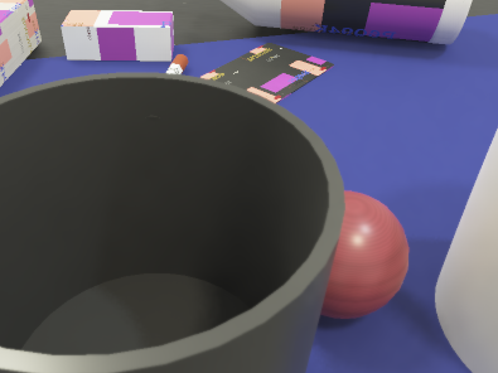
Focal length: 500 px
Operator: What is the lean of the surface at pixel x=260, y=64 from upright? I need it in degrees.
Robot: 90 degrees.
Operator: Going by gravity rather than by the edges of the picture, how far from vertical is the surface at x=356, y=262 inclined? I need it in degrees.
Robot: 40 degrees.
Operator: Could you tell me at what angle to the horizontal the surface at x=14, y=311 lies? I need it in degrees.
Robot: 90 degrees.
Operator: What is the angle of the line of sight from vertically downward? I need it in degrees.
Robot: 52 degrees.
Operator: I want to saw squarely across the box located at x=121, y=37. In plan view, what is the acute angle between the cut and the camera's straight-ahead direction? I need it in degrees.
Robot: 3 degrees.
